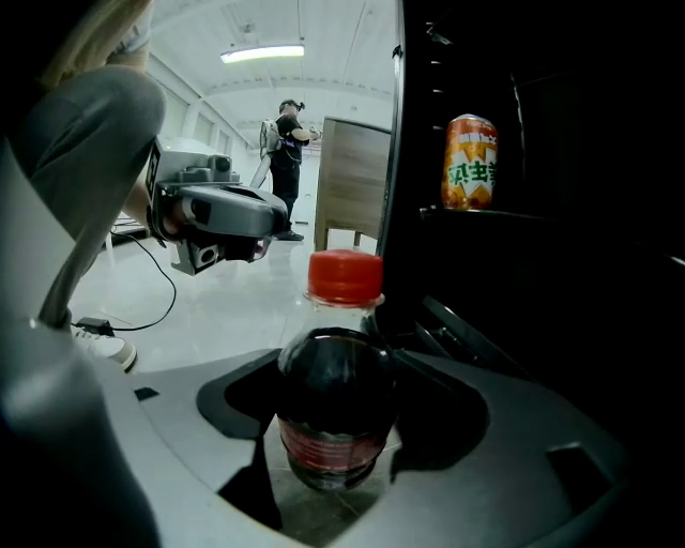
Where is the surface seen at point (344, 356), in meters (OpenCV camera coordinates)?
(0.001, 0.044, 0.077)

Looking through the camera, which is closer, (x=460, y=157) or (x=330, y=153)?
(x=460, y=157)

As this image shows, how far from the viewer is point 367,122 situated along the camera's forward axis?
0.643 metres

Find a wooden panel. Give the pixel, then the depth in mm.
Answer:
(352, 181), 747 mm

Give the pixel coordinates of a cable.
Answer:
[174,288]

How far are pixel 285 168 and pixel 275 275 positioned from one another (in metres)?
1.312

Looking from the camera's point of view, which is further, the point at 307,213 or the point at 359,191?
the point at 307,213

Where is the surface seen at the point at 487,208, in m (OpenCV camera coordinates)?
(0.160, -0.070, 0.134)

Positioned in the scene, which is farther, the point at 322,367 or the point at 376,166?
the point at 376,166

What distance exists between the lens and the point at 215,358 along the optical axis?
23.5cm

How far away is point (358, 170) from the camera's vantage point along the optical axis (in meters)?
0.732

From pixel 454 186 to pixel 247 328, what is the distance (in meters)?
0.452

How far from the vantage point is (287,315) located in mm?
406

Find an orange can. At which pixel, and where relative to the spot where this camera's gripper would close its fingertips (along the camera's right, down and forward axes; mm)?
(469, 161), offset (141, -170, 17)

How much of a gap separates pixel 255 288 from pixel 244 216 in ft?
1.615

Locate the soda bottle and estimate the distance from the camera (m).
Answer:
(334, 402), 0.073 m

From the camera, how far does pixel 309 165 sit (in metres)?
5.196

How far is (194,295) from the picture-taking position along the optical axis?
0.415 metres

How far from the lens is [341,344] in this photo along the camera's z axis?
0.078m

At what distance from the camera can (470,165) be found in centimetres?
12.4

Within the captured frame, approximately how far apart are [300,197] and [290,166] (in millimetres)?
4606
